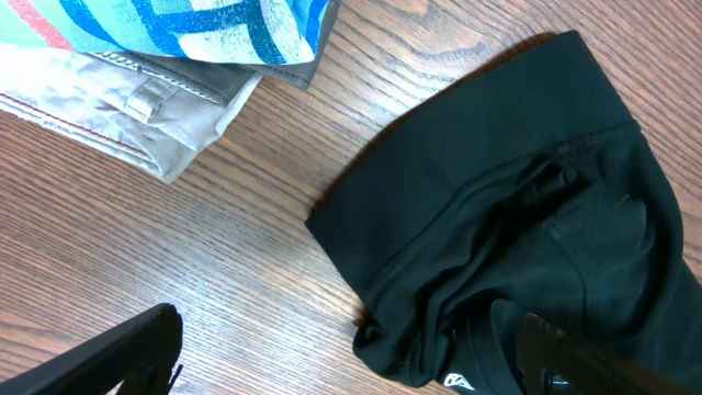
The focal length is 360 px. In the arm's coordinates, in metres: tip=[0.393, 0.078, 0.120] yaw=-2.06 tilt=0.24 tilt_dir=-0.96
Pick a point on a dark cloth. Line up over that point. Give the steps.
Dark cloth: at (500, 217)
Spot straight below the gripper: (328, 208)
Offset right in the picture: about 0.103 m
Offset up in the picture: about -0.005 m
Picture right, in the arm's axes = (cos(yaw), sin(yaw)) = (cos(-2.06), sin(-2.06)) = (-0.470, -0.883)
Picture up, in the arm's axes = (-sin(yaw), cos(yaw)) = (0.883, -0.470)
Move = offset right * picture right + offset up * picture up = 0.103 * (-0.470, -0.883) + (-0.005) * (0.883, -0.470) = (-0.053, -0.089) m
Goal = tip + move = (0.393, 0.078) + (-0.053, -0.089) = (0.340, -0.011) m
Distance to move = sqrt((-0.053)^2 + (-0.089)^2) = 0.104 m
Lined up before the move (within 0.02 m)? 0.104 >= 0.02, so no
